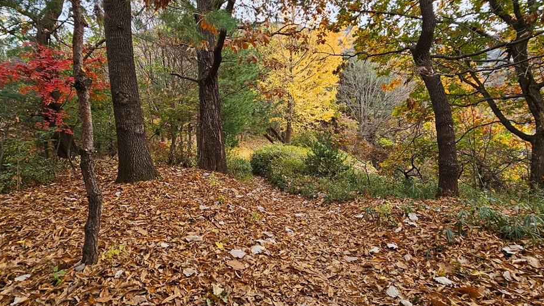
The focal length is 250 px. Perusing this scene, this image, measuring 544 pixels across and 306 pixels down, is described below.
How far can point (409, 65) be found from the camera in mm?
5492

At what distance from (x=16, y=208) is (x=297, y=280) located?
12.2ft

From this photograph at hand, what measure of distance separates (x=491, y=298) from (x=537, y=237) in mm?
1163

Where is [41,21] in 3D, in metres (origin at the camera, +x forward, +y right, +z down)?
(3.17, -3.14, -1.79)

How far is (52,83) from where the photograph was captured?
4.34 m

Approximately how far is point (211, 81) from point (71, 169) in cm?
340

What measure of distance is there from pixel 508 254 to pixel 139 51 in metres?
13.0

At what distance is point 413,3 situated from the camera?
5182 mm

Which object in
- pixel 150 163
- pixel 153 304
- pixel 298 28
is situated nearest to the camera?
pixel 153 304

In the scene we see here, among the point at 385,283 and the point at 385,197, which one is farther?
the point at 385,197

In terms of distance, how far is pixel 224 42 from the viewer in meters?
4.28

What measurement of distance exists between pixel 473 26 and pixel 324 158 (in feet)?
13.9

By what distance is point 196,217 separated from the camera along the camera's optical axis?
3.21 meters

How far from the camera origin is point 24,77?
169 inches

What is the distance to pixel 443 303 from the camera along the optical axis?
2.18 metres

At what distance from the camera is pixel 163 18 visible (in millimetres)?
2869

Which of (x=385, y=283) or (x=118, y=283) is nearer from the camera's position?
(x=118, y=283)

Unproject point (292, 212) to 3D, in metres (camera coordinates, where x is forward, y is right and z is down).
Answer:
(4.69, 0.35, 1.08)

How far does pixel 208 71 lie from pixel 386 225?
439 cm

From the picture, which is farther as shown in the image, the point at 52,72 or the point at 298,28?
the point at 298,28

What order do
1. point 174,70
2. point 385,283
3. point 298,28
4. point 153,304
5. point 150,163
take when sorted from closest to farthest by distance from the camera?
1. point 153,304
2. point 385,283
3. point 150,163
4. point 298,28
5. point 174,70

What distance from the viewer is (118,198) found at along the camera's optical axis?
11.3 ft

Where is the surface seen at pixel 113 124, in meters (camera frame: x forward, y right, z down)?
(6.10, -4.01, -0.73)
